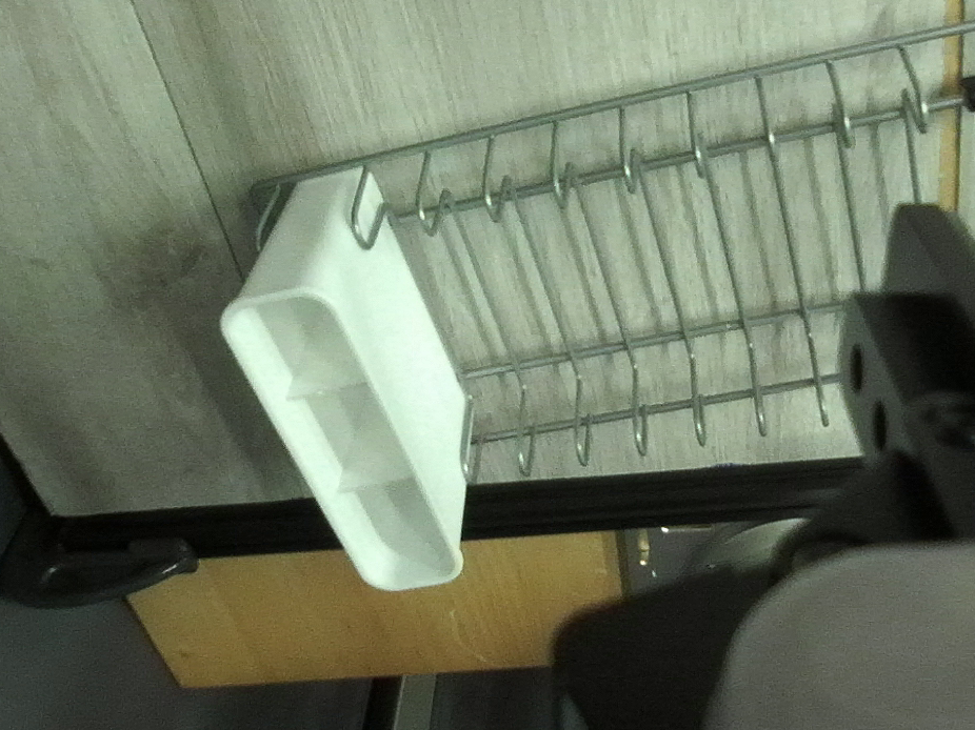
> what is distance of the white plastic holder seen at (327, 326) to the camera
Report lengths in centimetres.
40.5 centimetres.
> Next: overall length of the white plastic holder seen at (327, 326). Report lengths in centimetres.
Best guess, 16.7 centimetres.
